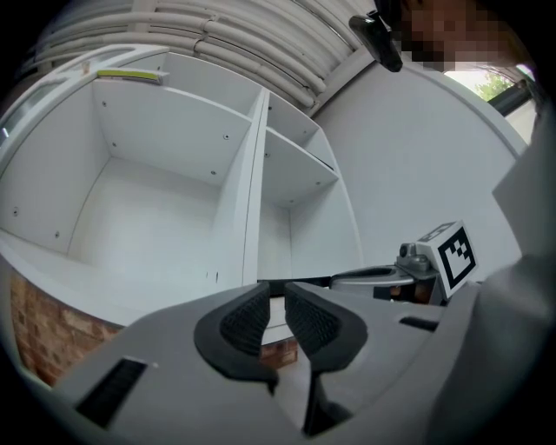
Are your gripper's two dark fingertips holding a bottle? No, there is no bottle between the fingertips.
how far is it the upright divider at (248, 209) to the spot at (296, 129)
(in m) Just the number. 0.535
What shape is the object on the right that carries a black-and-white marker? A cube
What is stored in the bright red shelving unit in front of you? The shelving unit is white, not red.
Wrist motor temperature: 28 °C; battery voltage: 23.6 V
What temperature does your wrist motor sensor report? 28 °C
